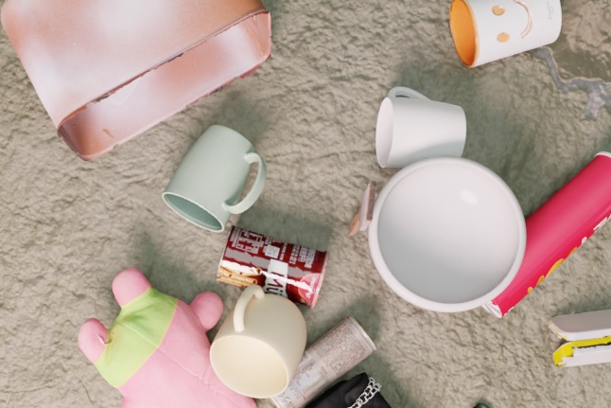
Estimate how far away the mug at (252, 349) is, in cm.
98.8
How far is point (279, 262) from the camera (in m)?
0.987
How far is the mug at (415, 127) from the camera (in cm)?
103.0
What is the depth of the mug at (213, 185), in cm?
100.8
